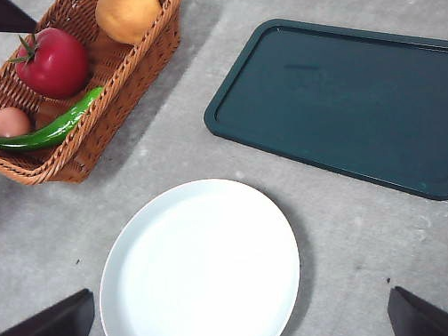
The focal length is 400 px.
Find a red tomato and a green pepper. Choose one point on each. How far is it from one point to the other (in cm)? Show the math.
Red tomato: at (52, 61), depth ≈ 47.3 cm
Green pepper: at (43, 132), depth ≈ 45.4 cm
Difference in the image plane ≈ 8.6 cm
Depth difference = 47.3 - 45.4 = 1.9 cm
Total distance = √(difference in the image plane² + depth difference²) = √(8.6² + 1.9²) = 8.8 cm
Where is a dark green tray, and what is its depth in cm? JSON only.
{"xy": [364, 103], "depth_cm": 38.8}
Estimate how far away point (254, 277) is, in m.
0.342
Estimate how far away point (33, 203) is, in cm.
46.9
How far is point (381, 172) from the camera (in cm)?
35.0
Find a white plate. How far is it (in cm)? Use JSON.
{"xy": [200, 282], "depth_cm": 35.7}
